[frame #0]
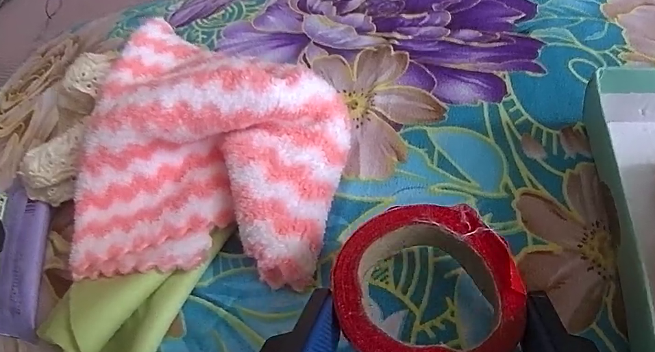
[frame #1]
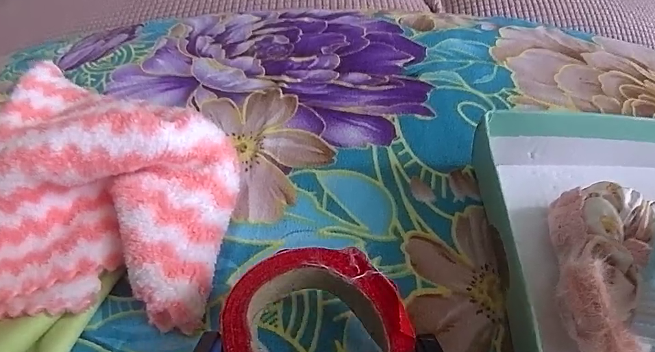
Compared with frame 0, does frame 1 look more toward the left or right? Right.
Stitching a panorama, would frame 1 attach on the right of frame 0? Yes.
